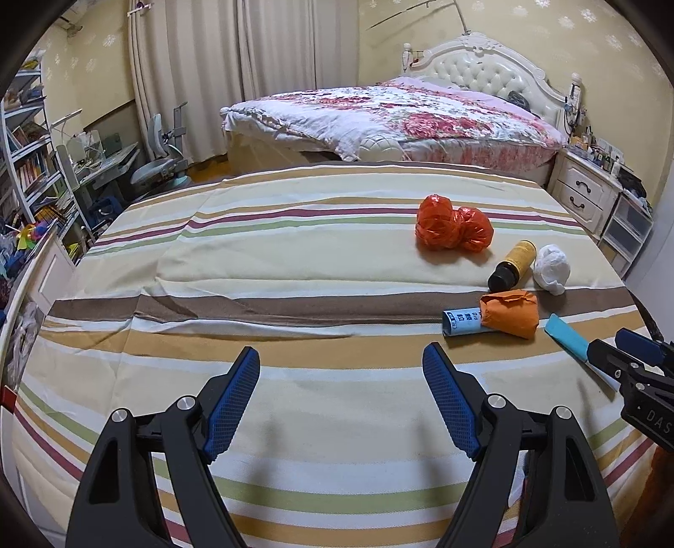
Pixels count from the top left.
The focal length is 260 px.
### Please tell me the depth of the point at (x=282, y=202) as seen from the camera. Roughly is fine.
29 cm

### What is the true 3D distance from the point at (x=274, y=396) to the point at (x=467, y=278)? Roughly is fine.
17 cm

### Estimate the distance from the camera to the point at (x=456, y=398). Roughly is fine.
8 cm

### Which of the point at (x=467, y=278) and the point at (x=287, y=369) is the camera farther from?
the point at (x=467, y=278)

